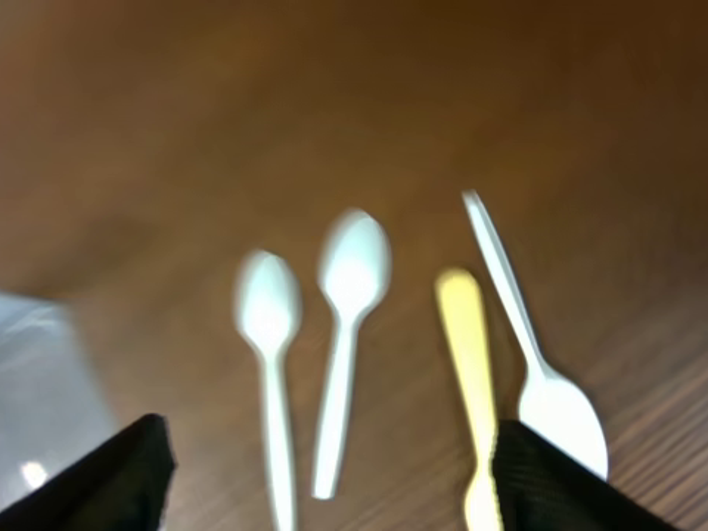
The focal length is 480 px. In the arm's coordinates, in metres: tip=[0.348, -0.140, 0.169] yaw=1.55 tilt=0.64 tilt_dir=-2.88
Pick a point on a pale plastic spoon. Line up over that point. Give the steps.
Pale plastic spoon: at (556, 410)
Going straight down, the gripper lands at: (397, 384)
Offset right in the image ≈ 0.081 m
Offset up in the image ≈ -0.012 m
Image right, in the arm's axes = (cos(yaw), sin(yaw)) = (cos(1.55), sin(1.55)) = (0.021, 1.000)
Image up, in the arm's axes = (-sin(yaw), cos(yaw)) = (-1.000, 0.021)
Move = offset right × image right + offset up × image up = 0.081 × (0.021, 1.000) + (-0.012) × (-1.000, 0.021) = (0.014, 0.081) m
Goal = tip + move = (0.348, -0.140) + (0.014, 0.081) = (0.362, -0.059) m
Length of the move = √(0.014² + 0.081²) = 0.082 m
Already lined up (within 0.02 m)? 0.082 ≥ 0.02, so no
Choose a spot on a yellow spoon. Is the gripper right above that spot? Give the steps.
Yellow spoon: at (457, 288)
Going straight down, the gripper lands at: (397, 384)
Offset right in the image ≈ 0.035 m
Offset up in the image ≈ 0.052 m
Image right, in the arm's axes = (cos(yaw), sin(yaw)) = (cos(1.55), sin(1.55)) = (0.021, 1.000)
Image up, in the arm's axes = (-sin(yaw), cos(yaw)) = (-1.000, 0.021)
Move = offset right × image right + offset up × image up = 0.035 × (0.021, 1.000) + 0.052 × (-1.000, 0.021) = (-0.051, 0.036) m
Goal = tip + move = (0.348, -0.140) + (-0.051, 0.036) = (0.297, -0.104) m
Length of the move = √((-0.051)² + 0.036²) = 0.062 m
Lined up (within 0.02 m)? 0.062 ≥ 0.02, so no
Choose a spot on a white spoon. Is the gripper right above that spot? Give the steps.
White spoon: at (356, 258)
Going straight down, the gripper lands at: (397, 384)
Offset right in the image ≈ -0.021 m
Offset up in the image ≈ 0.071 m
Image right, in the arm's axes = (cos(yaw), sin(yaw)) = (cos(1.55), sin(1.55)) = (0.021, 1.000)
Image up, in the arm's axes = (-sin(yaw), cos(yaw)) = (-1.000, 0.021)
Move = offset right × image right + offset up × image up = -0.021 × (0.021, 1.000) + 0.071 × (-1.000, 0.021) = (-0.071, -0.020) m
Goal = tip + move = (0.348, -0.140) + (-0.071, -0.020) = (0.277, -0.160) m
Length of the move = √((-0.071)² + (-0.020)²) = 0.074 m
Lined up (within 0.02 m)? 0.074 ≥ 0.02, so no
